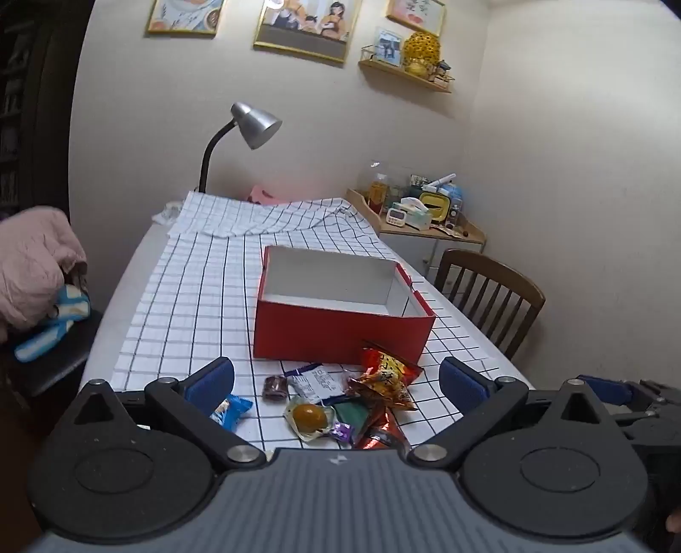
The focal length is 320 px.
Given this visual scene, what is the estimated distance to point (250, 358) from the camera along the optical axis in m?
0.48

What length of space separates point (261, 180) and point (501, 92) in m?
1.24

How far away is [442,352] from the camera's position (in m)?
0.60

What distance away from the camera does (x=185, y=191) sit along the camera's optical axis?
1175 mm

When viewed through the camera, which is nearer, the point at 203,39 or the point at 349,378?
the point at 349,378

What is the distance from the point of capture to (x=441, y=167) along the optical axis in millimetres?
1527

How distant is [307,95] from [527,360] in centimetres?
145.8

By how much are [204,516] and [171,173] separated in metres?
1.35

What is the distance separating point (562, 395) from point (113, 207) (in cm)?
146.9

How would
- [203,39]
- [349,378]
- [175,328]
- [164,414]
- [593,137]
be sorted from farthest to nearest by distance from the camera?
1. [203,39]
2. [593,137]
3. [175,328]
4. [349,378]
5. [164,414]

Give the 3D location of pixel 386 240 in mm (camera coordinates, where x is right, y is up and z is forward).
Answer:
(187, 164, 1216)

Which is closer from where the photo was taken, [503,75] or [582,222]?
[582,222]

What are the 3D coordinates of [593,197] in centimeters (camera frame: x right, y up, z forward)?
(94.8, 31.9, 86.9)

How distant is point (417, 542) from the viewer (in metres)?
0.04

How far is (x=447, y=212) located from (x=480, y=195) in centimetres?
20.5

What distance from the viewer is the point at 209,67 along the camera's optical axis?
966 mm

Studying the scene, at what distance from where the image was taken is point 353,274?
67.9 cm

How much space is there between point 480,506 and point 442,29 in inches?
70.30

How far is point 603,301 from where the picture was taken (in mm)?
849

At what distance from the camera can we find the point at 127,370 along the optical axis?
0.39 meters

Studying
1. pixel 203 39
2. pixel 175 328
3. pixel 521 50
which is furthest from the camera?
pixel 521 50

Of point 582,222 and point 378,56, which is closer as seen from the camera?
point 582,222

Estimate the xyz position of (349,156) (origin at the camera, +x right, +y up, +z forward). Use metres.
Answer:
(0.051, 0.568, 1.351)
